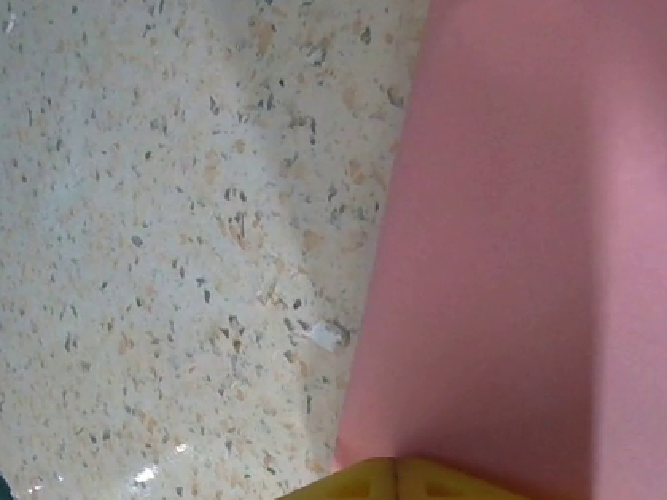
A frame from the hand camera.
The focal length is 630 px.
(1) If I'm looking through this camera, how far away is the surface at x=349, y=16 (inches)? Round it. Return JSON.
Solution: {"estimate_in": 4}
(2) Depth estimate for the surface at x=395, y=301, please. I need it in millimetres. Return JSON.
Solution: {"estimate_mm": 91}
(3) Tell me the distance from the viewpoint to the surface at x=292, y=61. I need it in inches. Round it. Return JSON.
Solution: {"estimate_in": 4}
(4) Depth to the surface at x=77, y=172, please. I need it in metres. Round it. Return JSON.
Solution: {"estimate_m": 0.17}
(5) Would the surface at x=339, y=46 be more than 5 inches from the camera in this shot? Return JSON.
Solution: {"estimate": false}
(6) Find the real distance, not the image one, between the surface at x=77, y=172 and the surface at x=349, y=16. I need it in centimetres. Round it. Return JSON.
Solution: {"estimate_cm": 10}
